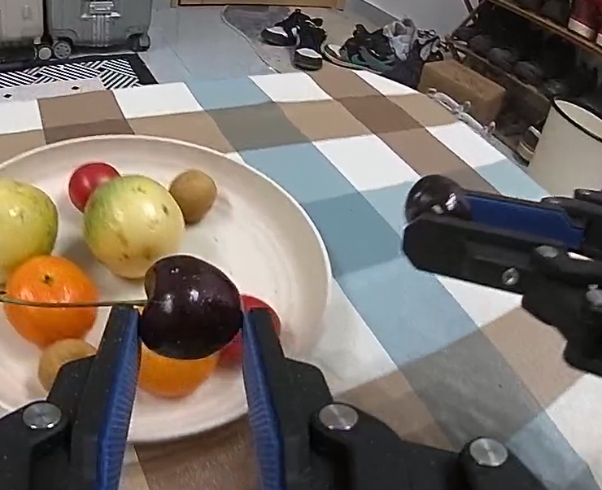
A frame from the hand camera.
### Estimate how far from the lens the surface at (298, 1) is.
around 247.0 cm

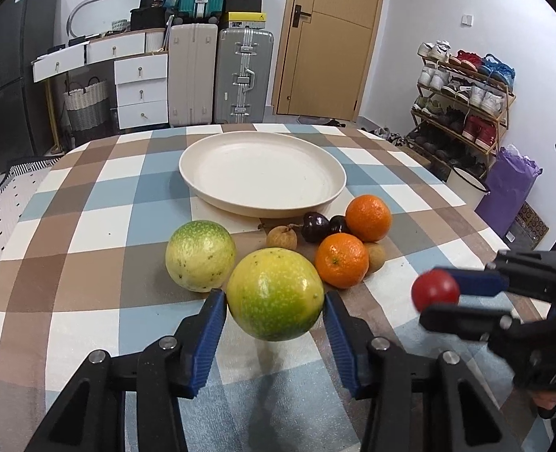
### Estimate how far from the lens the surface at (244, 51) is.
around 144.4 cm

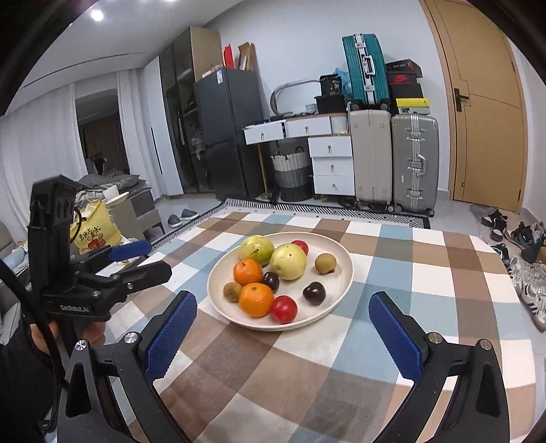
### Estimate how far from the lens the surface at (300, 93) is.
around 196.7 cm

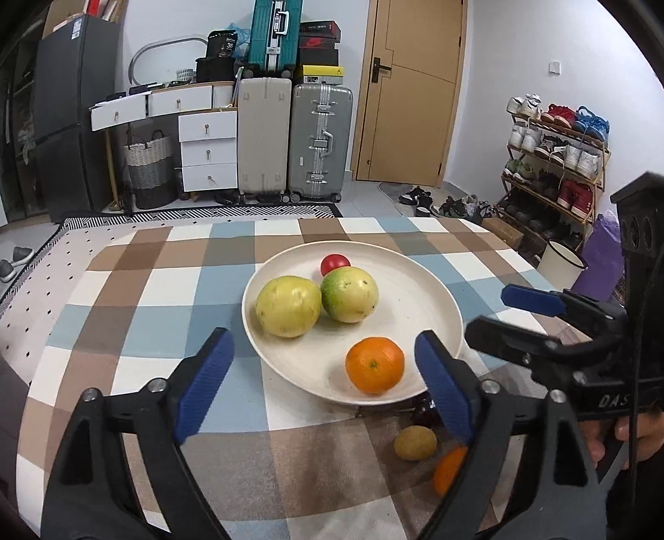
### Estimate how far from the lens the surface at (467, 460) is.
around 4.5 cm

